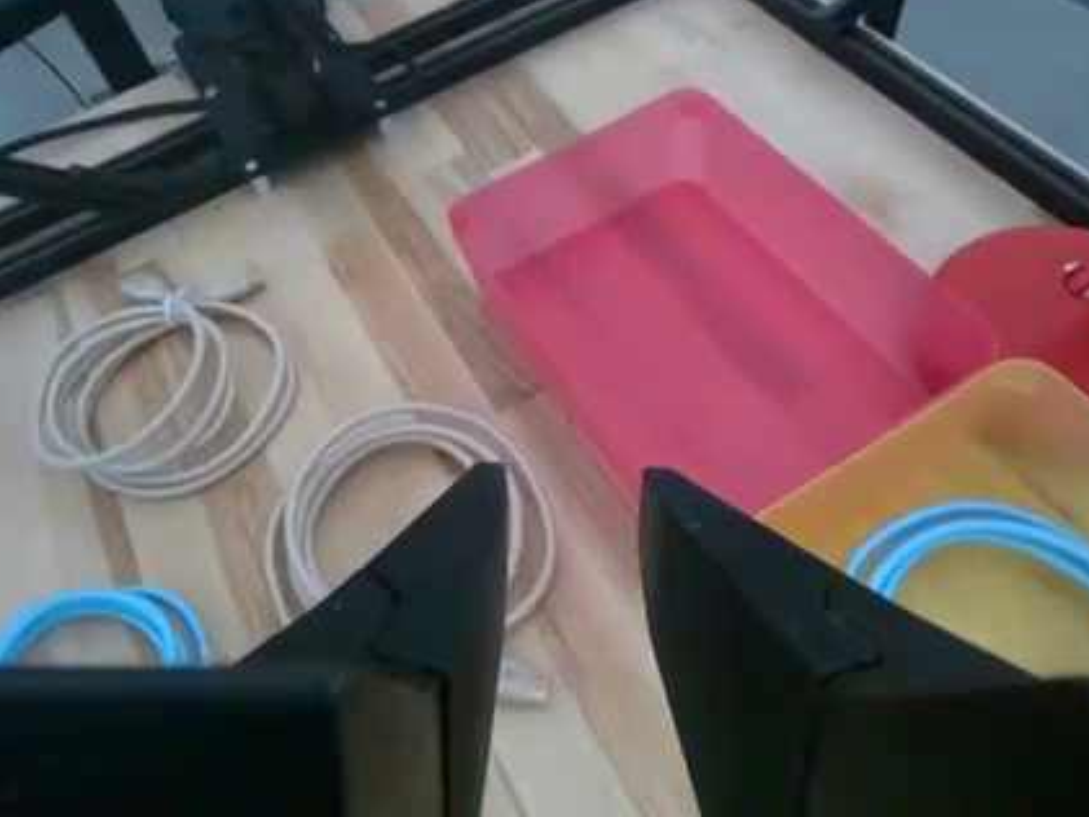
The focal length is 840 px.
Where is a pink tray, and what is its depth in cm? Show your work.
Position in the image: (738, 337)
Opposite edges: (555, 393), (840, 205)
Size in the image = √((840 − 555)² + (393 − 205)²) = 341 px
Real size ≈ 19.2 cm
Depth = focal length × real size / size in the image = 840 × 19.2 / 341 = 47.3 cm
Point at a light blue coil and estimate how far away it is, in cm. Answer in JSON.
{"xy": [963, 520], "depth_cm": 38.7}
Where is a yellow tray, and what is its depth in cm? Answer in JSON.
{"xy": [1015, 443], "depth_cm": 42.3}
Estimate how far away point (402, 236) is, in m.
0.59
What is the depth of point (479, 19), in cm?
70.5
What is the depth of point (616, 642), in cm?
41.4
